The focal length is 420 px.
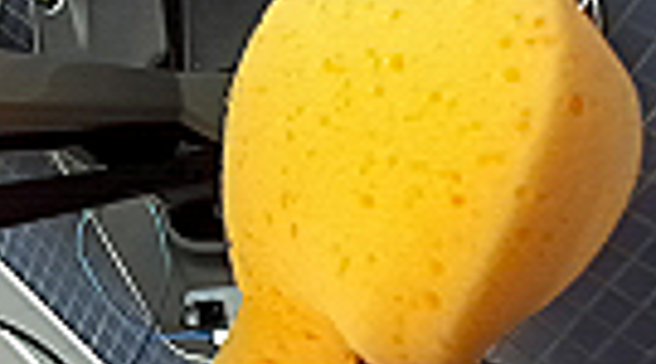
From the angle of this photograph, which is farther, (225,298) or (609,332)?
(609,332)

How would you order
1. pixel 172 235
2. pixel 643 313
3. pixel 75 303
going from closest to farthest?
1. pixel 172 235
2. pixel 643 313
3. pixel 75 303

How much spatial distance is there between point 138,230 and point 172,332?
0.126 m

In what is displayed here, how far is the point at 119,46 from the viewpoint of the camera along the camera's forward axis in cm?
51.9

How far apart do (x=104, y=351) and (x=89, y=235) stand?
0.981ft

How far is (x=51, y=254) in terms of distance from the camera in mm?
1057

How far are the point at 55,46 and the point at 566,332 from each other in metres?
0.840

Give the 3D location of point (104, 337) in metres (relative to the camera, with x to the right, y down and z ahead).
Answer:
(-0.544, 0.378, 1.029)

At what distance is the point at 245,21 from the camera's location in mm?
465

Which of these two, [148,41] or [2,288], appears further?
[2,288]

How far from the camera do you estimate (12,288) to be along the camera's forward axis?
1.097m

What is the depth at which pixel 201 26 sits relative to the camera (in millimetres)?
491

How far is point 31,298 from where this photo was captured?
3.606 ft

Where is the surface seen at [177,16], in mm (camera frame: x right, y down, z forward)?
(-182, -200, 506)

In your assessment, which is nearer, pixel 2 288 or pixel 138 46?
pixel 138 46

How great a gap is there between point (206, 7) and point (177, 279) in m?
0.318

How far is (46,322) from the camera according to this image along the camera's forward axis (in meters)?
1.064

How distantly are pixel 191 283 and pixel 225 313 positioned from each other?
0.052 metres

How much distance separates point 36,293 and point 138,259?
32.30 inches

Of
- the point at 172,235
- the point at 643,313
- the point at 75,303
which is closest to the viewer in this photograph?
the point at 172,235

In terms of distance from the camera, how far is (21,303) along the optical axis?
1.077 m

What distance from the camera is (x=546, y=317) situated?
0.662 meters

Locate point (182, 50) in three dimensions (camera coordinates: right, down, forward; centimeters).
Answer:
(-17.5, -15.8, 50.4)
